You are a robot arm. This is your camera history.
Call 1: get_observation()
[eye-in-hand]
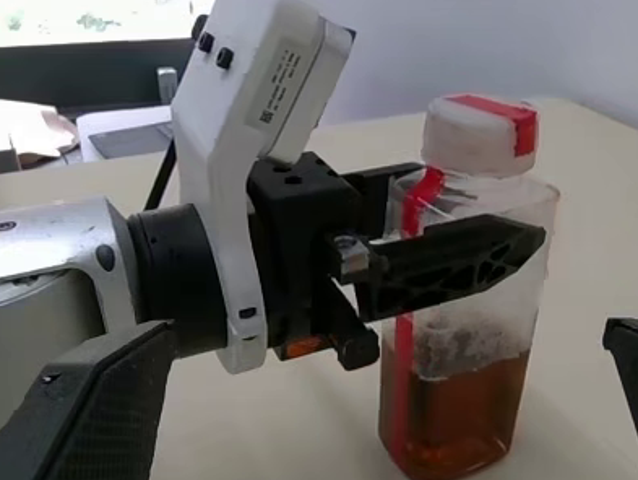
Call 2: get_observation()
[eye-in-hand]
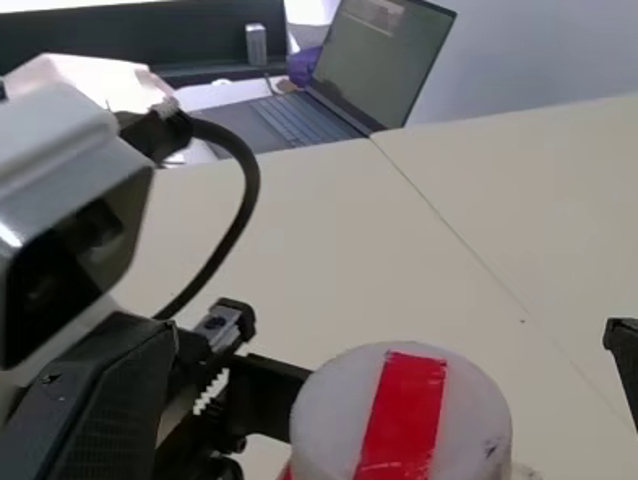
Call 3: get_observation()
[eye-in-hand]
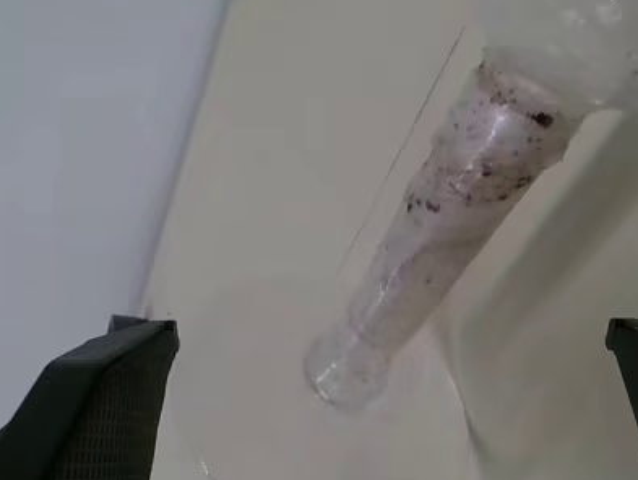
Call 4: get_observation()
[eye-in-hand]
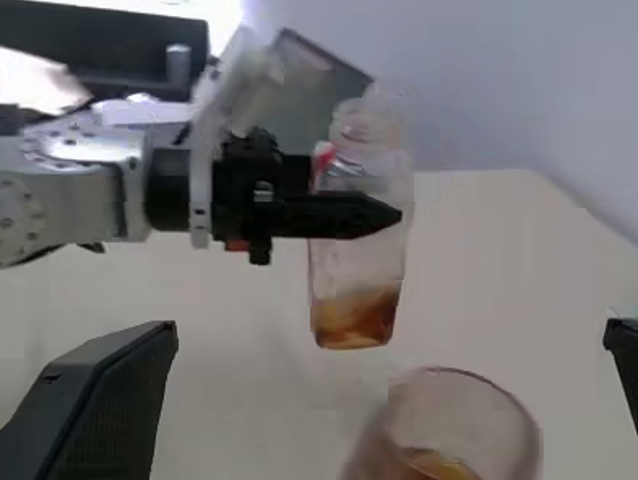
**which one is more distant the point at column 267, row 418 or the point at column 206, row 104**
The point at column 267, row 418

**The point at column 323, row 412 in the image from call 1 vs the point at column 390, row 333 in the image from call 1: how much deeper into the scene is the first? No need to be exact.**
71 mm

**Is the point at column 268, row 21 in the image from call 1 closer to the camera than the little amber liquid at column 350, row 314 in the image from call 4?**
Yes

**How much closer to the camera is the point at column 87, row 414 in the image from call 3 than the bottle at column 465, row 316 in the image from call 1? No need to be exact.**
158 mm

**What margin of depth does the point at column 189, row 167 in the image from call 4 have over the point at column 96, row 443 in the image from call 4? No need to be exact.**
273 mm

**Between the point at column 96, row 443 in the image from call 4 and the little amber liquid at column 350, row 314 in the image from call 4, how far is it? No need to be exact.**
322 mm

